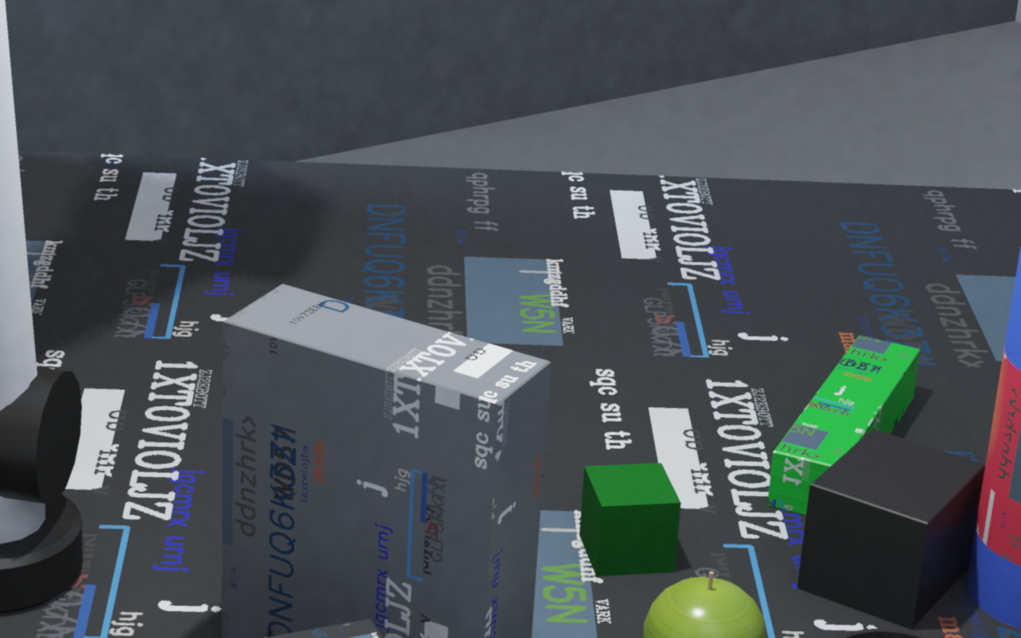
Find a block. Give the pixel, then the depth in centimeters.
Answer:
(629, 519), 140.4 centimeters

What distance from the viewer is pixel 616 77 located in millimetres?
4304

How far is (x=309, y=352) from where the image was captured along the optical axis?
1.229 metres

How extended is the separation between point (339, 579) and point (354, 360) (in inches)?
5.14

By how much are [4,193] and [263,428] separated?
18.0 cm

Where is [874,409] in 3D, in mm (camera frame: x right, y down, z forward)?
(231, 58, 1542)

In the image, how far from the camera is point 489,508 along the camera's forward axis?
121.0 centimetres

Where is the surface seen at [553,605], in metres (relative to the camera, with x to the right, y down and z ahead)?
(0.025, 0.164, 1.386)

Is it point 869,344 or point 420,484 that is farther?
point 869,344

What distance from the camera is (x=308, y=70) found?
12.863ft

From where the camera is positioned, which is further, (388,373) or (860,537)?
(860,537)

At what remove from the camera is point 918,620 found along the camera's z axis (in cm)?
138.9

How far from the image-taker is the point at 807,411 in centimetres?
153.5

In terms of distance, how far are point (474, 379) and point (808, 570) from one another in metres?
0.302

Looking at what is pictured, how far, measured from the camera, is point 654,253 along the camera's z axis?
1.839 metres

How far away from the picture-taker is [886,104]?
4.371 meters

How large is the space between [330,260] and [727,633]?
2.003ft

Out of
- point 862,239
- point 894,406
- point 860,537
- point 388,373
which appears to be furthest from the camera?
point 862,239
